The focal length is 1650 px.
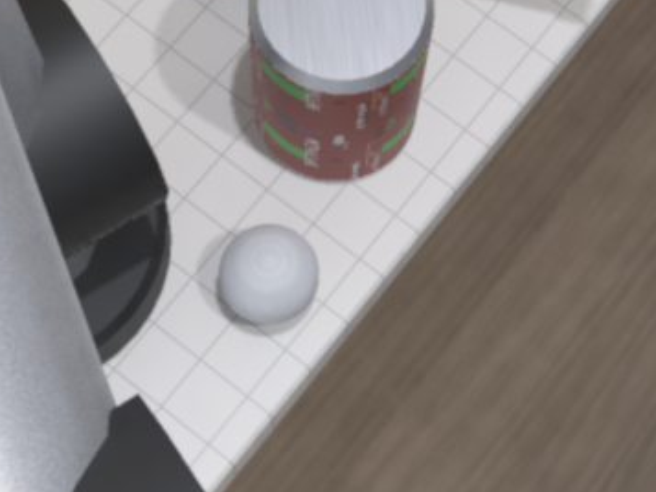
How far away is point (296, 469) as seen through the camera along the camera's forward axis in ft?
5.325

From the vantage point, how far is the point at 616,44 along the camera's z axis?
1766 millimetres

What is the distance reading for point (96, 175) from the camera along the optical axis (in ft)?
1.935

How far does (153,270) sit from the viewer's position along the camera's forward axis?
2.271 feet

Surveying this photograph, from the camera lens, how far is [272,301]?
0.686 metres

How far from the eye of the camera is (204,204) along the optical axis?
2.414 feet

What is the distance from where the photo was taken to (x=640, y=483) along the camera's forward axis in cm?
162.5

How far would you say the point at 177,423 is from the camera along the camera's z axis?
0.706 meters
